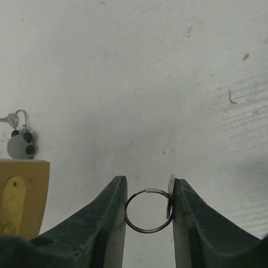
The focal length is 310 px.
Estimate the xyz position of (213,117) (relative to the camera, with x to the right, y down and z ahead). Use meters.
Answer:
(0.056, -0.011, 0.216)

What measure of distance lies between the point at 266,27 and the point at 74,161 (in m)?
0.198

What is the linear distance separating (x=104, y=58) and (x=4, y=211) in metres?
0.143

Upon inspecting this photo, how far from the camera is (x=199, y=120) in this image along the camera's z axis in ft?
0.728

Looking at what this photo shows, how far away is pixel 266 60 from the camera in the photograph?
19.4 cm

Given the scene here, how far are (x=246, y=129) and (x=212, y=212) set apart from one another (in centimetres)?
12.1

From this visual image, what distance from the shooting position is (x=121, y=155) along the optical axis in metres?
0.263

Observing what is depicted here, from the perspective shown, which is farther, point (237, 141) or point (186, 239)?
point (237, 141)

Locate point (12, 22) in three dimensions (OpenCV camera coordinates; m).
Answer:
(-0.125, -0.115, 0.334)

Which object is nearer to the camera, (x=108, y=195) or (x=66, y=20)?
(x=108, y=195)

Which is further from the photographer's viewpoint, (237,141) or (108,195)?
(237,141)

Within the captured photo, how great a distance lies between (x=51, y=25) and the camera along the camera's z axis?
30.1cm

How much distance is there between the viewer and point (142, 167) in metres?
0.252

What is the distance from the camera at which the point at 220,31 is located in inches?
8.27

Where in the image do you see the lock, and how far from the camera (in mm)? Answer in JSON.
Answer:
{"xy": [7, 198], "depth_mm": 208}

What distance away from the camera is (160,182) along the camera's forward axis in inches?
9.56

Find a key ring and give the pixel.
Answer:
(149, 230)

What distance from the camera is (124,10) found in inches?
9.98

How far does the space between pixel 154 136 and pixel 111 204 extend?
0.467ft
